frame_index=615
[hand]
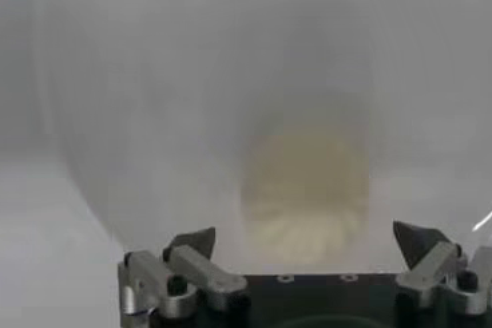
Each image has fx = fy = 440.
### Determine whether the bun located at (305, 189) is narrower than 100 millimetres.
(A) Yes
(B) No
A

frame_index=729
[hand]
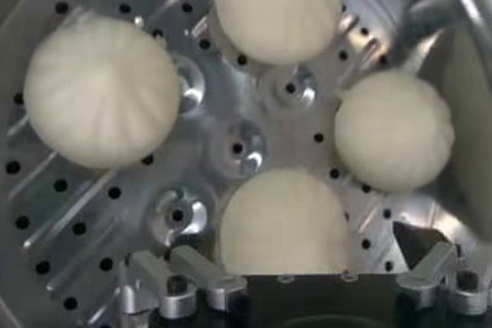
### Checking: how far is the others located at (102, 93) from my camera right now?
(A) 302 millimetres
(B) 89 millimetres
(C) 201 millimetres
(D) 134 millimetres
C

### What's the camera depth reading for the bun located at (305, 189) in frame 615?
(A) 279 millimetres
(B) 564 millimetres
A

